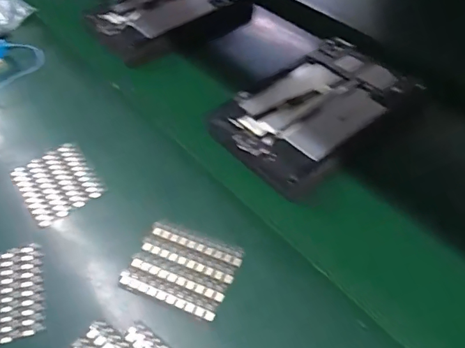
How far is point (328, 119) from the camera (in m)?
0.549
